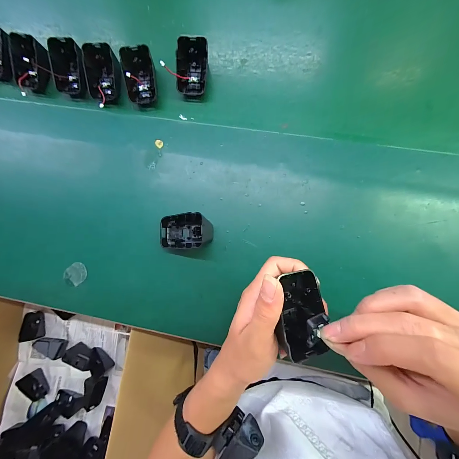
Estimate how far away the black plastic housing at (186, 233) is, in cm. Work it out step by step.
Edge pixels: (160, 230), (213, 230)
Real span ≈ 7.1 cm
Span in pixels = 213 − 160 = 53 px
Focal length ≈ 220 px
Depth = focal length × real span / span in pixels = 220 × 7.1 / 53 = 29.5 cm
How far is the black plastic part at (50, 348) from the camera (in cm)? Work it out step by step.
Edge pixels: (31, 345), (66, 349)
Real span ≈ 8.5 cm
Span in pixels = √((66 − 31)² + (349 − 345)²) = 35 px
Depth = focal length × real span / span in pixels = 220 × 8.5 / 35 = 53.4 cm
